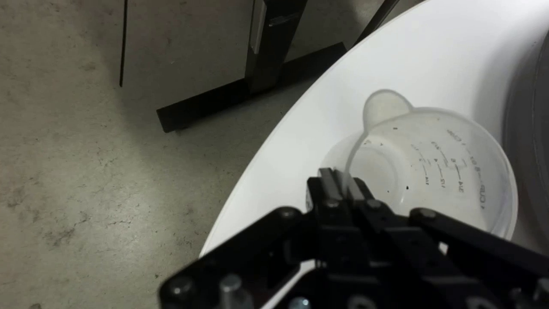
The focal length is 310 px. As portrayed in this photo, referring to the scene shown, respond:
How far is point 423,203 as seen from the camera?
21.2 centimetres

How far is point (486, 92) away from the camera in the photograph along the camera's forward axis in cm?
26.6

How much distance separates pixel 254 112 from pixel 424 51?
0.778 m

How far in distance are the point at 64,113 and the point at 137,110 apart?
211 millimetres

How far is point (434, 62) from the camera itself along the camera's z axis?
266 mm

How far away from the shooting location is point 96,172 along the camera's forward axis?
938mm

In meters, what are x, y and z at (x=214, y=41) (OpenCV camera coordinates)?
(-0.197, -0.373, 1.035)

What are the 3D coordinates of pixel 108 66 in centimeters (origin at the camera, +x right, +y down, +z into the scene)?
(-51.9, -27.7, 98.5)

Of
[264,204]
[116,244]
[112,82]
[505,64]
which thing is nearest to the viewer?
[264,204]

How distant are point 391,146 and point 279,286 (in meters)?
0.137

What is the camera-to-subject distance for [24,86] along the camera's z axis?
94.5 centimetres

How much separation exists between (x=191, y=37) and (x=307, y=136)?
0.917m

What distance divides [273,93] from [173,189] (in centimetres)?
43.8

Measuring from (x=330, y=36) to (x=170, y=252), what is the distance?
2.851 ft

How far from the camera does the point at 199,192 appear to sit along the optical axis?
3.175 feet

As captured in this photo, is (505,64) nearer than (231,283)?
No

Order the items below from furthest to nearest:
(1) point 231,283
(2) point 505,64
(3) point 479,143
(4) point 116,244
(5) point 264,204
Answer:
(4) point 116,244
(2) point 505,64
(5) point 264,204
(3) point 479,143
(1) point 231,283

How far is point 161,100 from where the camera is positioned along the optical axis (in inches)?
39.02

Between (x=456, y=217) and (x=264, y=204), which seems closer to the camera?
(x=456, y=217)

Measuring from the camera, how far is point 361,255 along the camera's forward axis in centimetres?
9.2

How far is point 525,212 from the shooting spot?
0.230 meters

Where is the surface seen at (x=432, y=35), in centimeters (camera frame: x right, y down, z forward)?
(13.6, -10.3, 27.1)

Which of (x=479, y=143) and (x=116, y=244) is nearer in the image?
(x=479, y=143)
